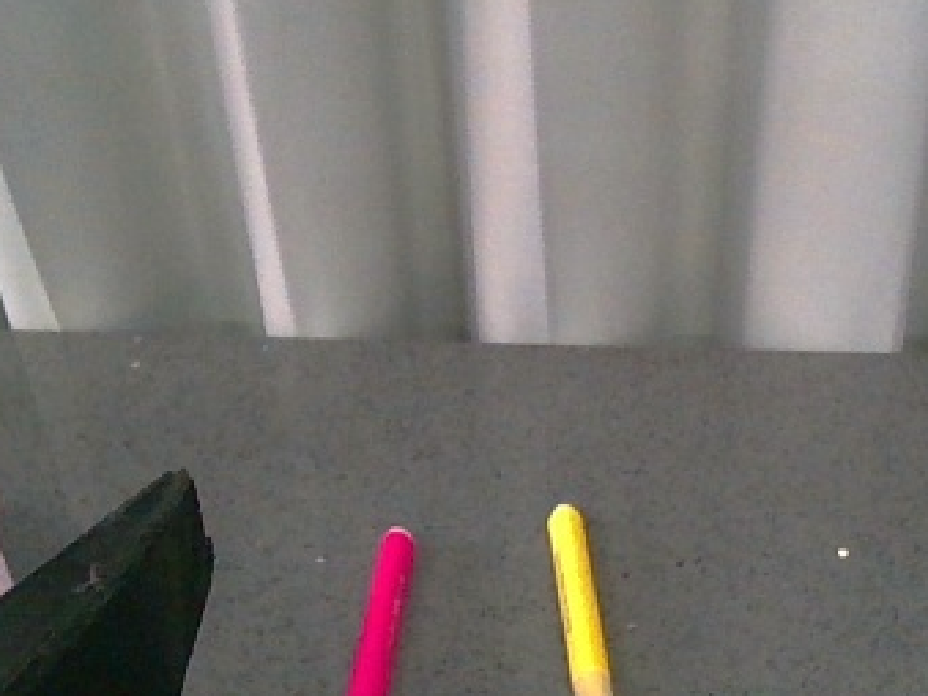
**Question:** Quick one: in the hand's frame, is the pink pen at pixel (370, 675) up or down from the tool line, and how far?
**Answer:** down by 284 mm

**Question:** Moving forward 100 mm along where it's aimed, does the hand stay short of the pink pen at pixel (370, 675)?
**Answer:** yes

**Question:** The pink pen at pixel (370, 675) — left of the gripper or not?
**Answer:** yes

